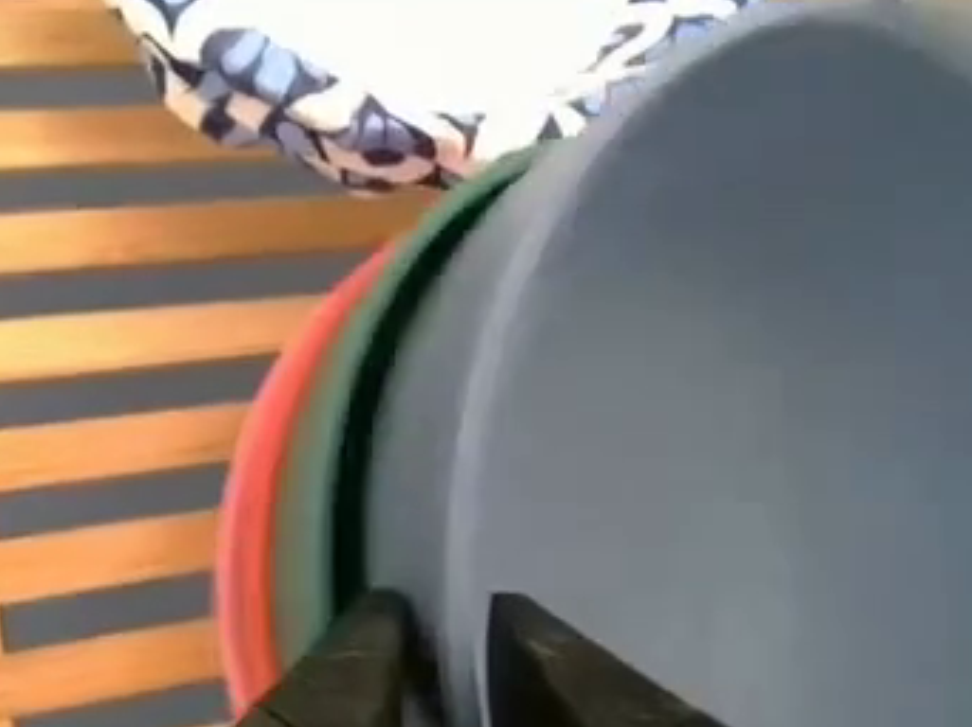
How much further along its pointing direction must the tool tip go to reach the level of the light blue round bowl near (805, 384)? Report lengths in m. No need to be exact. 0.06
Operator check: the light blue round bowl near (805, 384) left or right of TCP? right
